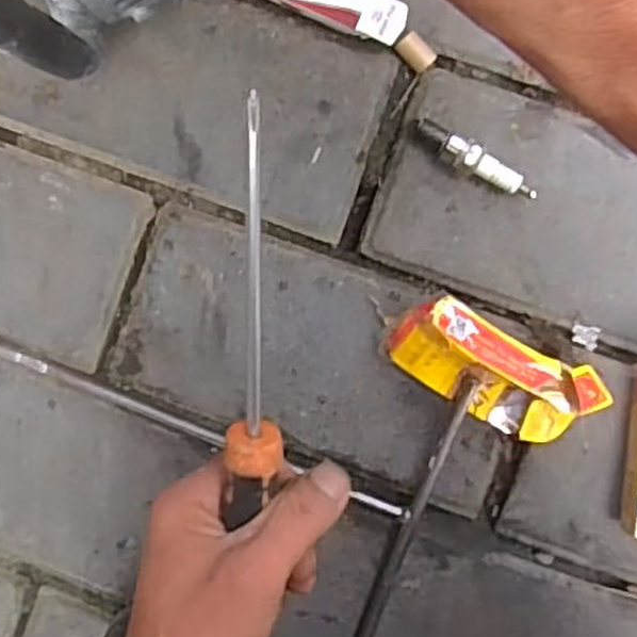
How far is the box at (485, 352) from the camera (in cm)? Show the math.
Endpoints: (401, 315), (596, 412)
Real span ~ 11.9 cm
Span in pixels = sqrt((596 - 401)**2 + (412 - 315)**2) = 218 px
Focal length ~ 790 px
Depth = focal length * real span / span in pixels = 790 * 11.9 / 218 = 43.1 cm
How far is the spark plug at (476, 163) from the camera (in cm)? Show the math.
Endpoints: (414, 127), (536, 193)
Real span ~ 7.8 cm
Span in pixels = sqrt((536 - 414)**2 + (193 - 127)**2) = 139 px
Depth = focal length * real span / span in pixels = 790 * 7.8 / 139 = 44.3 cm
